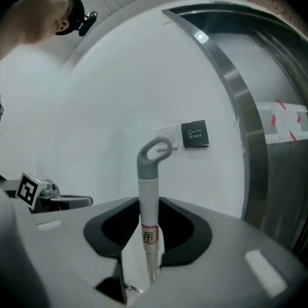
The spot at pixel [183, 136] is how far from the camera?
30.7 centimeters
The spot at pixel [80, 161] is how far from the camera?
58.5 centimeters
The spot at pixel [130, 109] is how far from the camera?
41.8 centimeters
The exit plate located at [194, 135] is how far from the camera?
29.4 centimeters
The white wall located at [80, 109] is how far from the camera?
65.3 centimeters
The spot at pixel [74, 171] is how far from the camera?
63.3 centimeters
